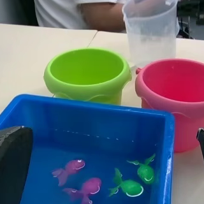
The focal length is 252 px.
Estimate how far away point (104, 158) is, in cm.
32.2
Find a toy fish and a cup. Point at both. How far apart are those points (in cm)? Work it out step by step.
Toy fish: pixel (91, 186), depth: about 29.2 cm
Cup: pixel (150, 25), depth: about 41.3 cm
Gap in the image plane: about 25.1 cm
Depth gap = 41.3 - 29.2 = 12.1 cm
Distance = sqrt(gap in the image plane^2 + depth gap^2) = sqrt(25.1^2 + 12.1^2) = 27.9 cm
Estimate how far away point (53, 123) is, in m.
0.324
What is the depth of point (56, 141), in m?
0.337
